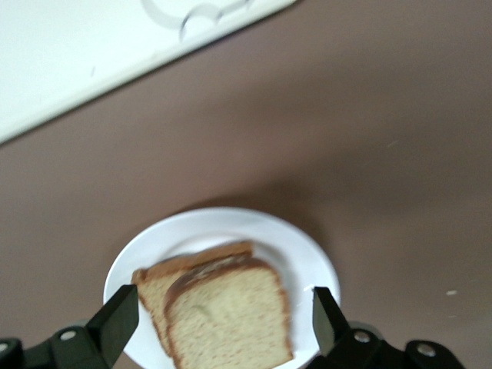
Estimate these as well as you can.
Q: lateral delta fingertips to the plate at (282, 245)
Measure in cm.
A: 4.3 cm right.
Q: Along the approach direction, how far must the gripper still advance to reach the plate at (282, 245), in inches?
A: Approximately 4.2 in.
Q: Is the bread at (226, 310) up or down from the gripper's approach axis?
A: Down.
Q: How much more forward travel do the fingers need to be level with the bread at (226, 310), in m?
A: Approximately 0.090 m.
